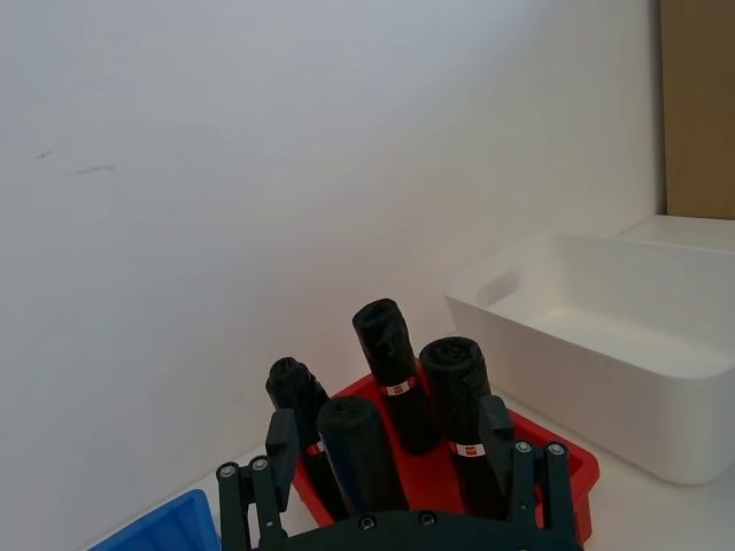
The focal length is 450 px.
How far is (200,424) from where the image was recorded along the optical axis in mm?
499

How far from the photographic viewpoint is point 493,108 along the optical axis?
61.0cm

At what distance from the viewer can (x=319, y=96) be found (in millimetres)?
498

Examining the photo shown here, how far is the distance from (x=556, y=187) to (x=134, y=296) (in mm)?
596

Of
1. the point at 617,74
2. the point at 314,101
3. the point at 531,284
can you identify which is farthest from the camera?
the point at 617,74

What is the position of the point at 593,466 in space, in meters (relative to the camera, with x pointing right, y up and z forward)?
(0.152, -0.134, 0.306)

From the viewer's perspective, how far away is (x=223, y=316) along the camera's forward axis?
0.490 meters

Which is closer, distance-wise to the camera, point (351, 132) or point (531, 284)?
point (351, 132)

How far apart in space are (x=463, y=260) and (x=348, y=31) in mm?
325

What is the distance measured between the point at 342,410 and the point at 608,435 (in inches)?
9.54

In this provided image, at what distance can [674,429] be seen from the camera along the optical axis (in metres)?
0.317

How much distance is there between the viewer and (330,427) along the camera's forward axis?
0.902ft

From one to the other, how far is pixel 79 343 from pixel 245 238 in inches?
7.34

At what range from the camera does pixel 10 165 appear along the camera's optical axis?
0.381m

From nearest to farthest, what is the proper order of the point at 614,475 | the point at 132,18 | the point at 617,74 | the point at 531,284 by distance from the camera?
the point at 614,475 → the point at 132,18 → the point at 531,284 → the point at 617,74

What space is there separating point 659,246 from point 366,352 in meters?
0.326

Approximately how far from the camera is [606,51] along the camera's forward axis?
0.684 metres

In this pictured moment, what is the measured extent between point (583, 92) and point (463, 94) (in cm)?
22.8

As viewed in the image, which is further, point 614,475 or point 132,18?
point 132,18

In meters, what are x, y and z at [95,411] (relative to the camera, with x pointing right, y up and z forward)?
(-0.271, -0.141, 0.445)

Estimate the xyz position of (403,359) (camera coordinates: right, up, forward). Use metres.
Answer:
(0.031, -0.081, 0.405)

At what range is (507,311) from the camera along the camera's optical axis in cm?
58.2

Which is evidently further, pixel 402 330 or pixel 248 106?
pixel 248 106
